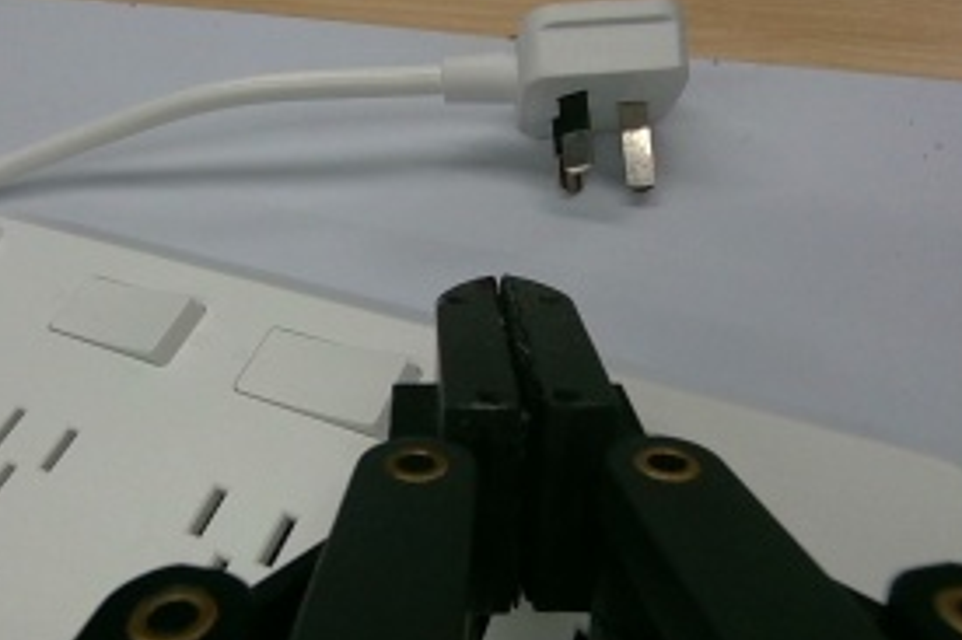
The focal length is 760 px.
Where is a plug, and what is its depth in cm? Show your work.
Pixel: (599, 50)
Edge pixels: (518, 100), (679, 92)
Apparent span = sqrt((679 - 518)^2 + (100 - 92)^2) = 161 px
Real span ≈ 3.5 cm
Depth = focal length * real span / apparent span = 760 * 3.5 / 161 = 16.5 cm
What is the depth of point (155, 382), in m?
0.131
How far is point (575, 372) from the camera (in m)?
0.081
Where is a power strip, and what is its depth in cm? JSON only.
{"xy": [50, 410], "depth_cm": 13.1}
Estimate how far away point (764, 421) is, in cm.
10.9
